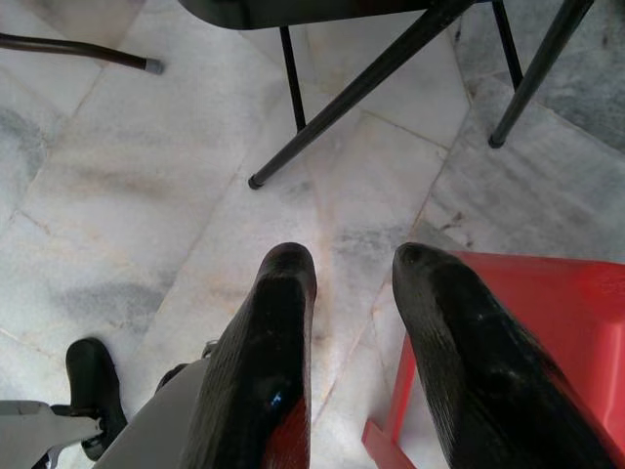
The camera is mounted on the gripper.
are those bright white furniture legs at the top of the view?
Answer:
no, the furniture legs at the top are dark, not white.
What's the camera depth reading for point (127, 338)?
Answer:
25.2 in
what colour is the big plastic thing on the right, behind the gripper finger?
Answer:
bright red
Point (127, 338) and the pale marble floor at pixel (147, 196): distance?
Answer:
9.3 in
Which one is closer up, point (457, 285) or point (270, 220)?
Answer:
point (457, 285)
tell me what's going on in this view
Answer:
the camera is looking down at a pale marble floor with grey veining, with two dark gripper fingers reaching in from the bottom. thin dark furniture legs stand at the top, and a red plastic object sits at the right. a dark shoe is visible in the lower left.
